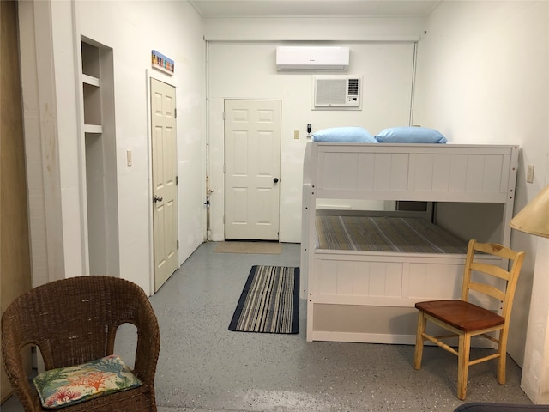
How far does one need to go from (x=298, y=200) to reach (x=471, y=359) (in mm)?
3368

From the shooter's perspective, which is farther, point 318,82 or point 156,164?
point 318,82

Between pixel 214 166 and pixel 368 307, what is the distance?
347 cm

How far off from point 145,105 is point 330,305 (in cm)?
230

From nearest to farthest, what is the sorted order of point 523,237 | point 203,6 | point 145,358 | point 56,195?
point 145,358 < point 56,195 < point 523,237 < point 203,6

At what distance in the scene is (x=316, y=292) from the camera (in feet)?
9.69

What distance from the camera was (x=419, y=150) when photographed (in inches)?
108

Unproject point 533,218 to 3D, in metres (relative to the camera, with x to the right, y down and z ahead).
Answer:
(0.89, 0.04, 1.45)

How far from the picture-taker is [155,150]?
3.89 m

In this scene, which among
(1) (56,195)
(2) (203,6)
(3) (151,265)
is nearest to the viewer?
(1) (56,195)

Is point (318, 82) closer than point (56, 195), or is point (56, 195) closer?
point (56, 195)

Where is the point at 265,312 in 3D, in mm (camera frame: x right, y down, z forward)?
(-77, 907, 3564)

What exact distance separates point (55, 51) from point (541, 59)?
9.29ft

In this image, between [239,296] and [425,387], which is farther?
[239,296]

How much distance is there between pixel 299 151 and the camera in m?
5.74

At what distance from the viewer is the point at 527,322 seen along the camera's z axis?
2650 mm

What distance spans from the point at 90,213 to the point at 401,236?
2.49m

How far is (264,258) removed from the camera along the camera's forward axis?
521 cm

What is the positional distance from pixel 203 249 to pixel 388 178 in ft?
11.0

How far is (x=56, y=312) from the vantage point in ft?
6.38

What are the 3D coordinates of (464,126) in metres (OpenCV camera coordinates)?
(1.73, -0.72, 3.82)

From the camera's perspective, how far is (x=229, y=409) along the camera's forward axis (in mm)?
2281

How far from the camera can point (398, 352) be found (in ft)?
9.58
